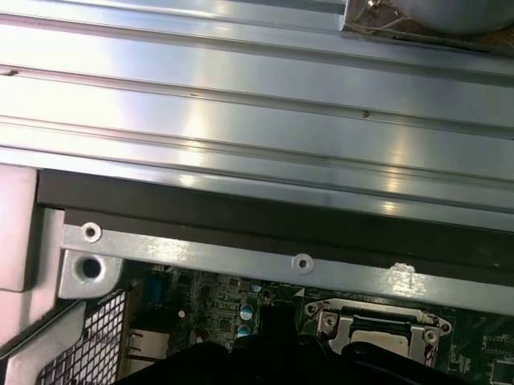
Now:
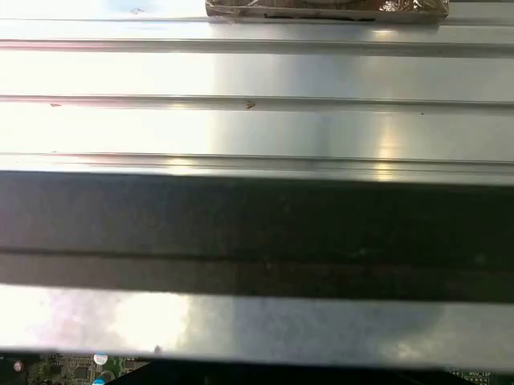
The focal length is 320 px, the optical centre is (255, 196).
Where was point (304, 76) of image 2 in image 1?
[417, 95]
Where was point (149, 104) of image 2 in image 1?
[280, 105]
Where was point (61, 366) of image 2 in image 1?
[207, 318]
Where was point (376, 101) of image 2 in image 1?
[475, 124]
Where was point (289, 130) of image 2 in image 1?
[398, 141]
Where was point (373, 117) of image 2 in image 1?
[471, 138]
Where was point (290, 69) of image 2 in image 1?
[406, 88]
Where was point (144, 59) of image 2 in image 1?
[280, 64]
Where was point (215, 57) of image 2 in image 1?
[342, 69]
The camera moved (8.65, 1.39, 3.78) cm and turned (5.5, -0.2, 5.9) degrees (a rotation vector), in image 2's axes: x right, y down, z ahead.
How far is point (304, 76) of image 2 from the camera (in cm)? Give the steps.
Match in image 1: (417, 95)
Lens distortion: small
Corrected for the turn = (417, 95) rotated by (-5.5, 0.2, -5.9) degrees = (405, 112)
Parallax in x = 405 - 304 = 101 px
Pixels from centre = 405 - 255 = 150 px
Depth = (focal length * move right - pixels from centre * move ahead) / parallax = (320 * 8.65 - 150 * 3.78) / 101 = (2768 - 567) / 101 = 2201 / 101 = 21.8 cm
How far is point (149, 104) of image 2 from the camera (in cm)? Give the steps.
Match in image 1: (280, 105)
Lens distortion: small
Corrected for the turn = (280, 105) rotated by (-5.5, 0.2, -5.9) degrees = (273, 135)
Parallax in x = 273 - 149 = 124 px
Pixels from centre = 273 - 255 = 18 px
Depth = (focal length * move right - pixels from centre * move ahead) / parallax = (320 * 8.65 - 18 * 3.78) / 124 = (2768 - 68.04) / 124 = 2699.96 / 124 = 21.8 cm
